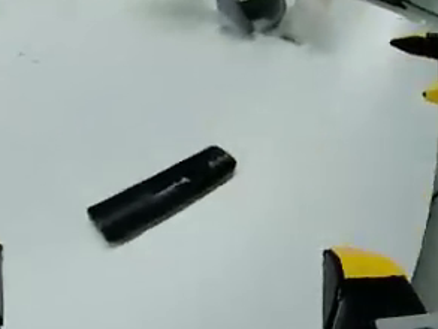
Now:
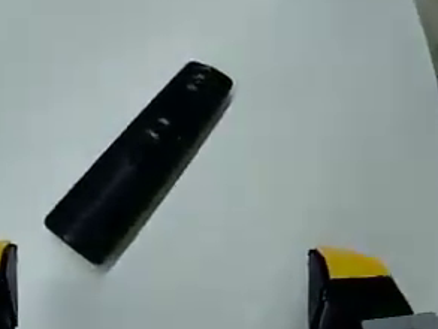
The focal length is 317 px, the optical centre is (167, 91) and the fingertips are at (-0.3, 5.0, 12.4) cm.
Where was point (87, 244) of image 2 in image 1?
[109, 228]
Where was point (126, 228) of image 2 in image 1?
[136, 227]
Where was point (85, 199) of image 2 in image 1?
[117, 205]
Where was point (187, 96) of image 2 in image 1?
[205, 168]
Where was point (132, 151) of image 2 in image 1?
[156, 187]
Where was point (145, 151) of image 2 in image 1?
[164, 190]
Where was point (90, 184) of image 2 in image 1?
[122, 198]
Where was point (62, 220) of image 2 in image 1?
[98, 211]
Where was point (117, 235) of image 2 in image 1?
[129, 229]
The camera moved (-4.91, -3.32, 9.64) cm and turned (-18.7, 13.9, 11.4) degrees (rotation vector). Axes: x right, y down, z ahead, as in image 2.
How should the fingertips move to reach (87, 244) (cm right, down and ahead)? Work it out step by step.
Same point in image 1: (109, 228)
Lens distortion: large, but it has little effect on this depth
Corrected for the turn = (109, 228) rotated by (18.7, -13.9, -11.4) degrees = (52, 138)
Disparity in y = 138 − 244 = -106 px
Pixels from centre = 138 − 91 = 47 px
Depth = (focal length × move down − pixels from centre × move ahead) ÷ disparity = (317 × (-3.32) − 47 × 9.64) ÷ (-106) = (-1052.44 − 453.08) ÷ (-106) = -1505.52 ÷ (-106) = 14.2 cm
Right of the camera ≈ -4.0 cm
Down from the camera ≈ 7.7 cm
Offset = (right, down, depth) − fingertips = (-4.0, 7.7, 14.2) − (-0.3, 5.0, 12.4) = (-3.7, 2.7, 1.8) cm
If I closed now, would that point be between the fingertips? no
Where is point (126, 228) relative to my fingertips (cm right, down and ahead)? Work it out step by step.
Same point in image 1: (136, 227)
Lens distortion: large, but it has little effect on this depth
Corrected for the turn = (136, 227) rotated by (18.7, -13.9, -11.4) degrees = (78, 130)
Disparity in y = 130 − 228 = -98 px
Pixels from centre = 130 − 91 = 39 px
Depth = (focal length × move down − pixels from centre × move ahead) ÷ disparity = (317 × (-3.32) − 39 × 9.64) ÷ (-98) = (-1052.44 − 375.96) ÷ (-98) = -1428.4 ÷ (-98) = 14.6 cm
Right of the camera ≈ -2.0 cm
Down from the camera ≈ 6.8 cm
Offset = (right, down, depth) − fingertips = (-2.0, 6.8, 14.6) − (-0.3, 5.0, 12.4) = (-1.7, 1.8, 2.2) cm
If I closed now, would that point be between the fingertips? no
